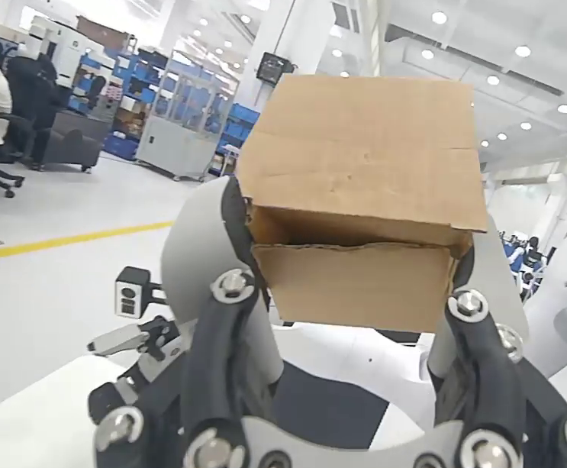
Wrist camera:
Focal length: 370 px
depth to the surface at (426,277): 0.12 m
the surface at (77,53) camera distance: 4.41 m
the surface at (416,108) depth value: 0.13 m
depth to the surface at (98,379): 0.77 m
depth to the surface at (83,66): 4.60 m
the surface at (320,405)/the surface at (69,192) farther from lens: the surface at (69,192)
